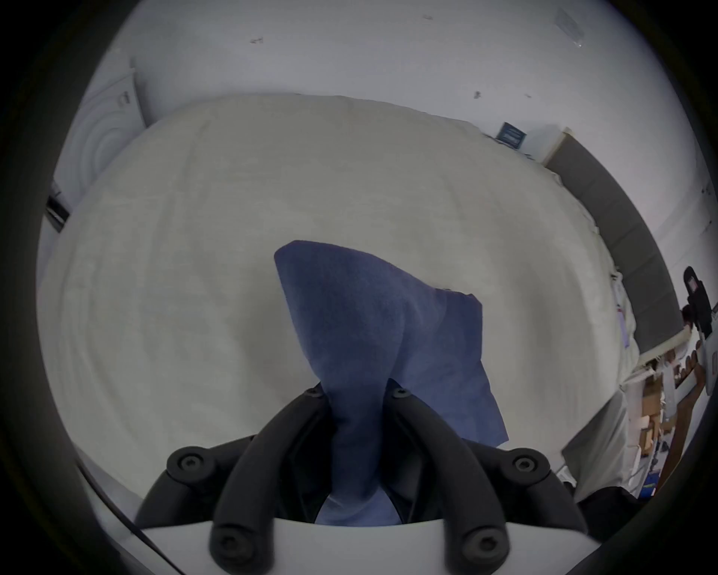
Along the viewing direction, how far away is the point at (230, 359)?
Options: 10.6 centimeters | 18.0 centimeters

18.0 centimeters

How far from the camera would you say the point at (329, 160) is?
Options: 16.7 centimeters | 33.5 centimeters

33.5 centimeters

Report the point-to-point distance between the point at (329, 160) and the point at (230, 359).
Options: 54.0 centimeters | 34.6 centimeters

34.6 centimeters

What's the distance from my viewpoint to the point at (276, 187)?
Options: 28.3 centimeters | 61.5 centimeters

28.3 centimeters

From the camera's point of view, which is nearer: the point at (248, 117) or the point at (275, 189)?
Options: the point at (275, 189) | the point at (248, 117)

the point at (275, 189)

